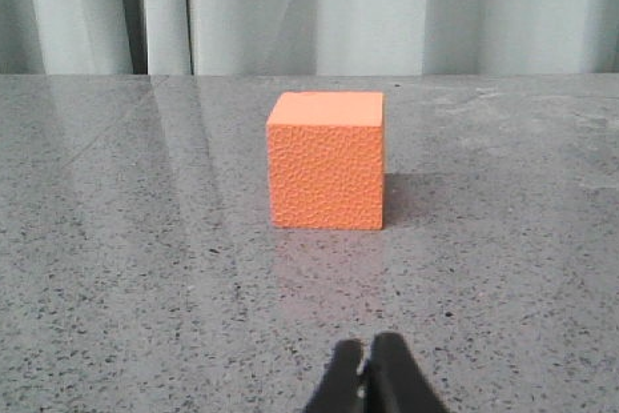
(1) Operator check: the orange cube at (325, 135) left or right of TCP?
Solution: Left.
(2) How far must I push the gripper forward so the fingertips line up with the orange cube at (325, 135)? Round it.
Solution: 9in.
